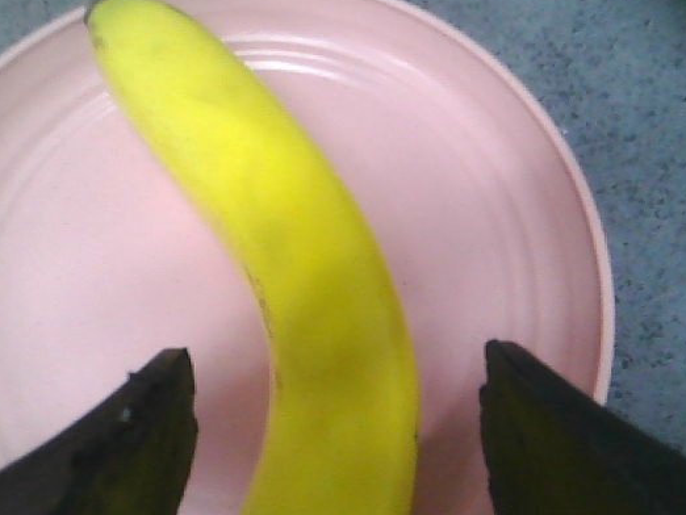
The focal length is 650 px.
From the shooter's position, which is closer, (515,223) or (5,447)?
(5,447)

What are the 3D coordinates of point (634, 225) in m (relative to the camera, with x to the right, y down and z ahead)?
(0.094, -0.010, 0.211)

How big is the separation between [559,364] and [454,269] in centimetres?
4.0

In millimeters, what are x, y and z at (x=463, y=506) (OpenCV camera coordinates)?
(32, 66, 175)

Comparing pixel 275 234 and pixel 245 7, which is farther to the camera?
pixel 245 7

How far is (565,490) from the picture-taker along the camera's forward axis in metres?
0.08

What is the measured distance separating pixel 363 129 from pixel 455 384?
0.09 m

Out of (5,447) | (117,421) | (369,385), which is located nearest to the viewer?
(117,421)

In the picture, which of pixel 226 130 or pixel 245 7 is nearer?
pixel 226 130

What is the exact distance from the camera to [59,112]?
209 millimetres

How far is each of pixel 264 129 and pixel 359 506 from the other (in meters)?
0.09

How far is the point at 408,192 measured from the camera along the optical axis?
0.21 metres

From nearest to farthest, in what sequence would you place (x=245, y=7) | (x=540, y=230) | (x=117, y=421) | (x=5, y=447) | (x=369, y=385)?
(x=117, y=421)
(x=369, y=385)
(x=5, y=447)
(x=540, y=230)
(x=245, y=7)

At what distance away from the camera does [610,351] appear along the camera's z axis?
178mm

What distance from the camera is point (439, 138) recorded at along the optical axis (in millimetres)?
212

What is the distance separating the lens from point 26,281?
0.19 meters

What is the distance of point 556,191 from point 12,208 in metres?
0.17

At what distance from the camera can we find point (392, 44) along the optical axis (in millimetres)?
219

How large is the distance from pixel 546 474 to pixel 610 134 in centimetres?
16.3

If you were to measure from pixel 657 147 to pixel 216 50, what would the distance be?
5.89 inches

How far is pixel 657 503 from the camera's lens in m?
0.07

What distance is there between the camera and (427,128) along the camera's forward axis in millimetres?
213

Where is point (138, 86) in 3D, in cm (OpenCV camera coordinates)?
(-5.2, -4.4, 16.5)
